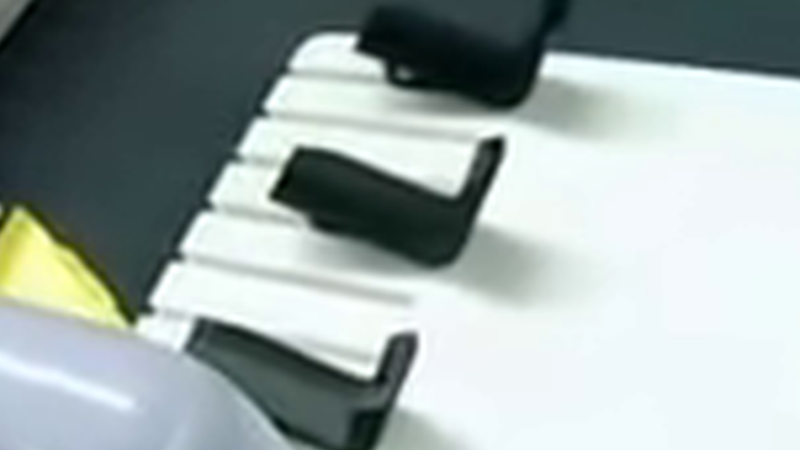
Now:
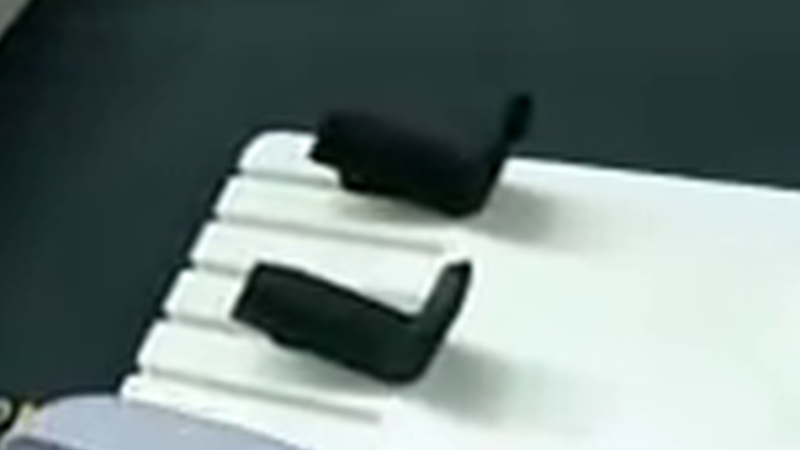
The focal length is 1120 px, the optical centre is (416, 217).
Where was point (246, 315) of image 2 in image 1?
[286, 198]
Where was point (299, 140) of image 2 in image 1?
[346, 39]
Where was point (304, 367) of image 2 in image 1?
[342, 252]
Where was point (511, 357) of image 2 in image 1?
[545, 240]
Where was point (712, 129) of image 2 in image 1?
[760, 27]
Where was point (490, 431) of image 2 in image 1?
[520, 310]
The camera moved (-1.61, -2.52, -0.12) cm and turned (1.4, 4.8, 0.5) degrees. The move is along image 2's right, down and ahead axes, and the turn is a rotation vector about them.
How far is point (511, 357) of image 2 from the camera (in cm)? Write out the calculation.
Match in image 1: (545, 240)
Lens distortion: small
With the camera's turn undone = (545, 240) rotated by (-1.4, -4.8, -0.5) degrees = (451, 266)
Parallax in y = 266 − 357 = -91 px
Pixels from centre = 266 − 217 = 49 px
Depth = (focal length × move down − pixels from centre × move ahead) ÷ parallax = (1120 × (-2.52) − 49 × (-0.12)) ÷ (-91) = (-2822.4 − (-5.88)) ÷ (-91) = -2816.52 ÷ (-91) = 31.0 cm
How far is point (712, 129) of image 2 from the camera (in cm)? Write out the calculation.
Match in image 1: (760, 27)
Lens distortion: too large to triangulate
Estimated depth ≈ 35.9 cm
